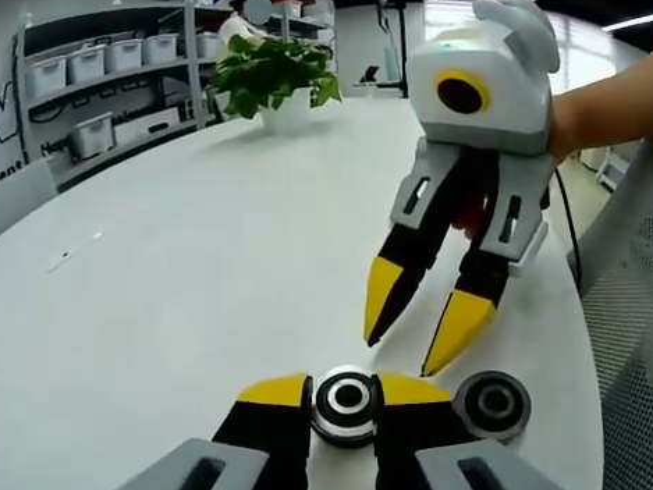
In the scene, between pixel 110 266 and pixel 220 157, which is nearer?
pixel 110 266

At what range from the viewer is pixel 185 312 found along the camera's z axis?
212 mm

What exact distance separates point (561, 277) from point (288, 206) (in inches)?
12.09

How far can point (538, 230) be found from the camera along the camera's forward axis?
0.115 m

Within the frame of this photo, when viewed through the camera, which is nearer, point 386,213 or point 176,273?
point 176,273

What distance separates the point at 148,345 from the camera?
0.182 metres

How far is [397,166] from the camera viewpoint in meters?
0.462

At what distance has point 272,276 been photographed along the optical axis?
0.243 metres

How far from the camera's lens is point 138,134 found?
73.57 inches

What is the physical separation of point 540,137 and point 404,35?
2175 millimetres

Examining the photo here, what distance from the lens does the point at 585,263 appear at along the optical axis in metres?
0.199

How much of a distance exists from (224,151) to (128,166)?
1.230 feet

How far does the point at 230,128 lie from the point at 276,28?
294.2 centimetres

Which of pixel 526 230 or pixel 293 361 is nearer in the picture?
pixel 526 230

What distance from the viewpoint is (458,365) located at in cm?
15.3

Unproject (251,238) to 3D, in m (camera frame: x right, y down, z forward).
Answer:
(-0.078, -0.006, 0.298)

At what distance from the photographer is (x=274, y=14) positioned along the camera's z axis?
100.41 inches

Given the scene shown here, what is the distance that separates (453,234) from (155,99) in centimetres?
293.7

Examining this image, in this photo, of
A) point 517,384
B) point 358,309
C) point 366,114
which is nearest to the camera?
point 517,384

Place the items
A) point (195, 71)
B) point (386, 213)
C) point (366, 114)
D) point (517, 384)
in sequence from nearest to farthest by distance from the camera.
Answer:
point (517, 384) → point (386, 213) → point (366, 114) → point (195, 71)

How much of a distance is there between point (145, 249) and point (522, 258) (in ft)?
1.173

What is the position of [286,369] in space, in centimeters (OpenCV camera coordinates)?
(-2.5, 7.4, 16.5)

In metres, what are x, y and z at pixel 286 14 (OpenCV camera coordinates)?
(-0.543, -2.656, 2.640)
